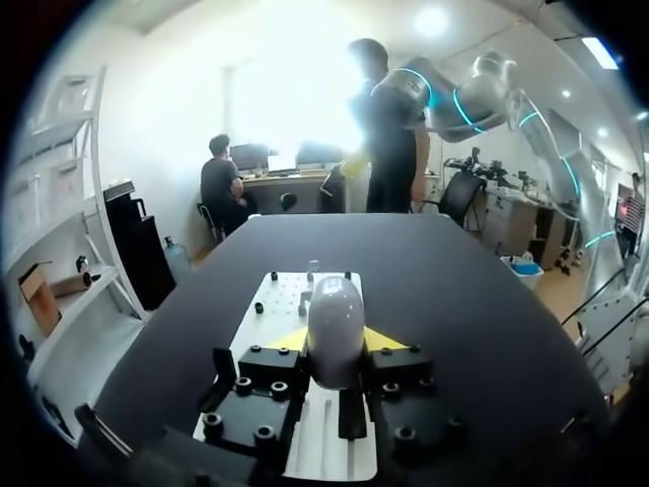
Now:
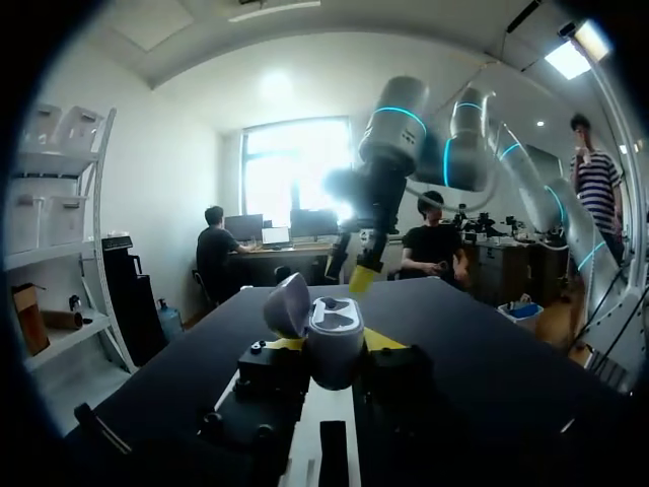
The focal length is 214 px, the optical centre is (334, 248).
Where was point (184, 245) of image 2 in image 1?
[187, 178]
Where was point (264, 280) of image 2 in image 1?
[270, 206]
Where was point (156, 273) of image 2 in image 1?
[161, 210]
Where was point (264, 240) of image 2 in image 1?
[270, 168]
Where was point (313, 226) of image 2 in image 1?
[321, 155]
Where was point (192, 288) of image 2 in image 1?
[198, 221]
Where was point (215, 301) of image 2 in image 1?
[221, 233]
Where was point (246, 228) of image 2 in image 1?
[252, 157]
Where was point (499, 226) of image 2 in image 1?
[511, 178]
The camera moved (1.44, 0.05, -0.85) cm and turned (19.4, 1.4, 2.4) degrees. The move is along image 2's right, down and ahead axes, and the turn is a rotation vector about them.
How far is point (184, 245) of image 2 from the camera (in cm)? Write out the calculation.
Match in image 1: (187, 178)
Lens distortion: too large to triangulate
Depth ≈ 197.4 cm
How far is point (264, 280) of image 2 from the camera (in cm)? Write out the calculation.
Match in image 1: (270, 206)
Lens distortion: small
Corrected for the turn = (270, 206) rotated by (-19.4, -1.4, -2.4) degrees = (264, 282)
Shift in y = 282 - 280 = 2 px, too small to triangulate
Depth ≈ 221.1 cm
